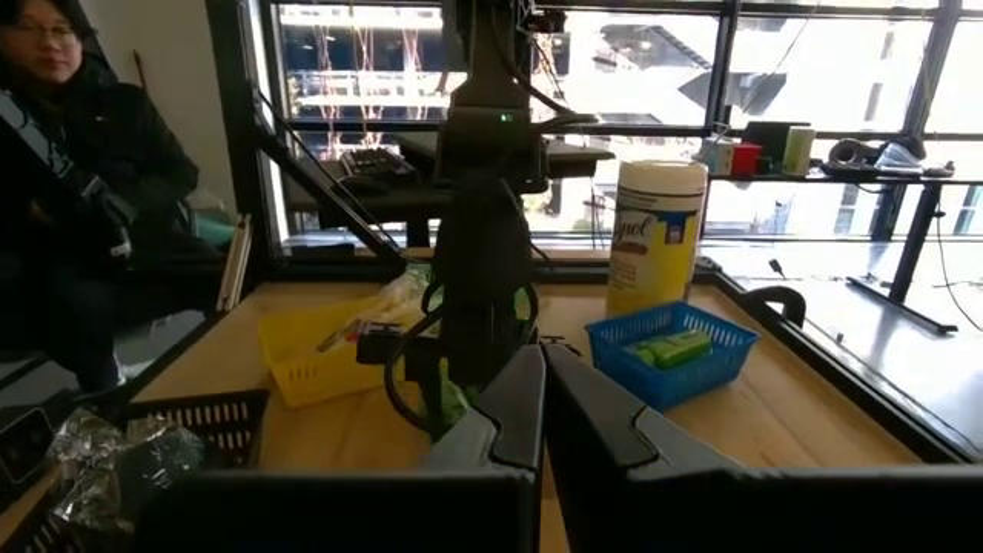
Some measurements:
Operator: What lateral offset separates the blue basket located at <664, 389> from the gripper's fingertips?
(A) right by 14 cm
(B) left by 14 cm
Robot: (A) right by 14 cm
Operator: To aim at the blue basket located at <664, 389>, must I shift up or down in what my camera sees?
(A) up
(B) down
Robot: (B) down
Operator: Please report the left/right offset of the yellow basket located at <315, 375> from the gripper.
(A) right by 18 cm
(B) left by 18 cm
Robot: (B) left by 18 cm
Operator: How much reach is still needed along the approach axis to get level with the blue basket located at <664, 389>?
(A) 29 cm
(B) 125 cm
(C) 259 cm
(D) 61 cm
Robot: (A) 29 cm
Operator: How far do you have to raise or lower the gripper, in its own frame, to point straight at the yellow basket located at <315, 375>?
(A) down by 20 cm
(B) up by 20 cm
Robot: (A) down by 20 cm
